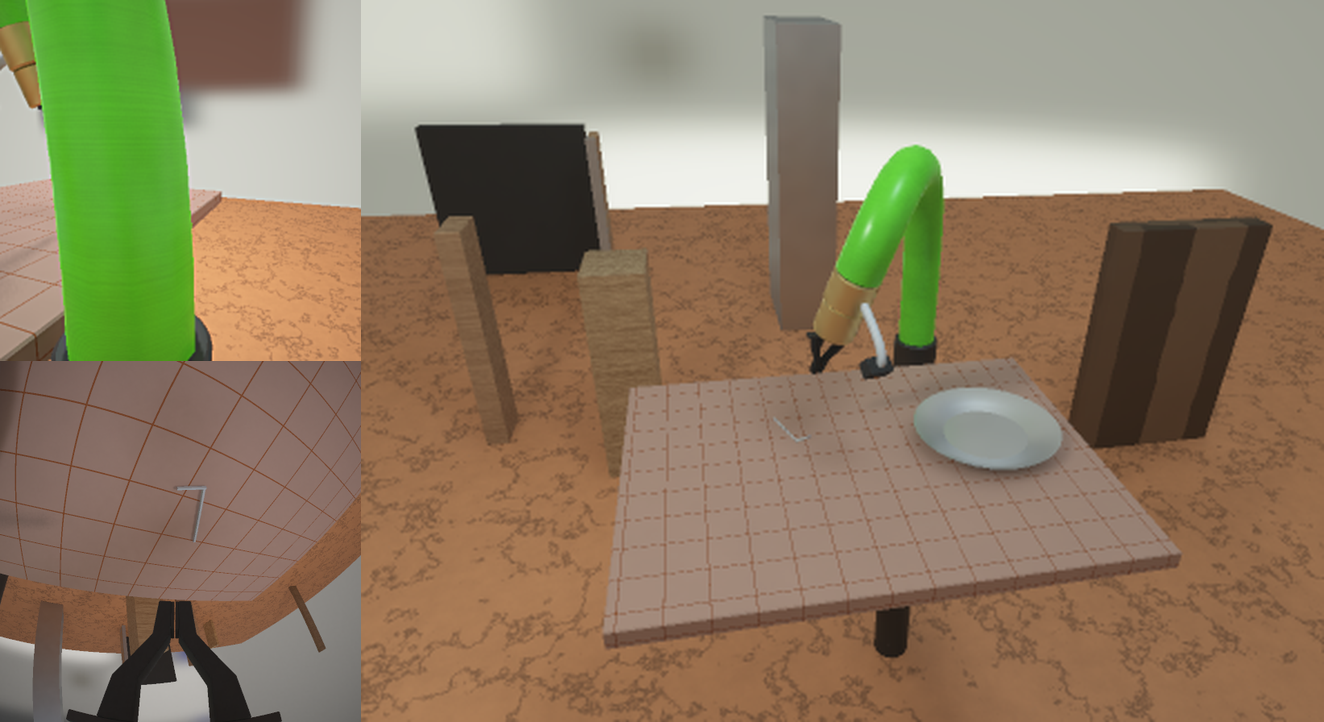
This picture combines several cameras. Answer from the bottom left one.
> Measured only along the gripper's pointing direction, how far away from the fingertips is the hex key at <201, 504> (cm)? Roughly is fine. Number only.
11
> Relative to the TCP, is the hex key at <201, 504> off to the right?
yes
